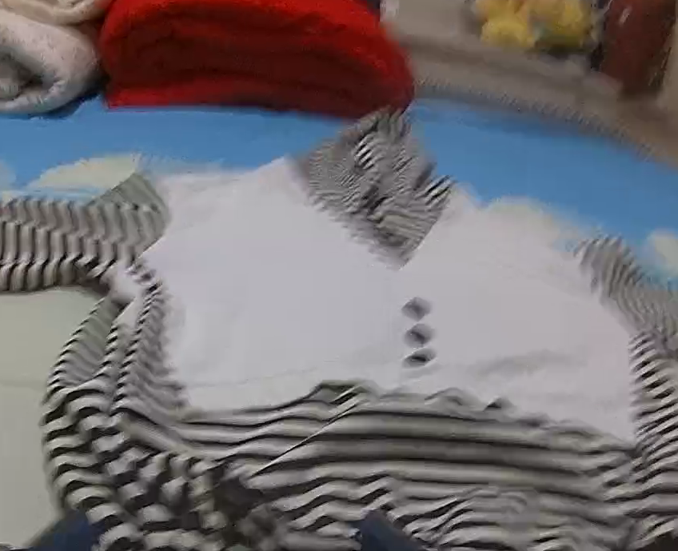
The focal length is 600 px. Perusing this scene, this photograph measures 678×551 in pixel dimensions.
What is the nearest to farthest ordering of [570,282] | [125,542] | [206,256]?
[125,542] < [206,256] < [570,282]

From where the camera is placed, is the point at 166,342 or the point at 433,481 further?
the point at 166,342

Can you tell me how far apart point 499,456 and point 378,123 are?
0.706m

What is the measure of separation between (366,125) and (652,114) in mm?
1227

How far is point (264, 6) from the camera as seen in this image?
957mm

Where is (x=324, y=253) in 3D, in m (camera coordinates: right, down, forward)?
(-0.015, -0.022, 0.609)

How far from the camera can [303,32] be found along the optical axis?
0.997 m

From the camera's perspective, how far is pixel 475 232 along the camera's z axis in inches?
28.70

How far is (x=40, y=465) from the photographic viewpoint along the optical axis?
33.3 cm

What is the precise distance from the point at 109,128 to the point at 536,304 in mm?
708

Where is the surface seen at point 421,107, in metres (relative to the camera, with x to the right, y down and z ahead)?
(0.195, -0.381, 1.310)

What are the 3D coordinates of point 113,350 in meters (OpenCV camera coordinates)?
(-0.150, 0.048, 0.375)

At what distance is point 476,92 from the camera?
1584 mm

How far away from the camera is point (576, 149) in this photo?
1289 mm

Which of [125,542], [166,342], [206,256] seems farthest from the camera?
[206,256]

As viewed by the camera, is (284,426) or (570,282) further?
(570,282)

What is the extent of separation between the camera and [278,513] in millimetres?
296

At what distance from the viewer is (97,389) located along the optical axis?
332 mm

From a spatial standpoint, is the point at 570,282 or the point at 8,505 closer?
the point at 8,505

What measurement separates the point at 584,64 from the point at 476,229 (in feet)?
4.236

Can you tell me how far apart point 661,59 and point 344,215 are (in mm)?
1478

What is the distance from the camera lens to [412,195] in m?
0.779

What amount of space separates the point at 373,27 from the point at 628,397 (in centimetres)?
83.7
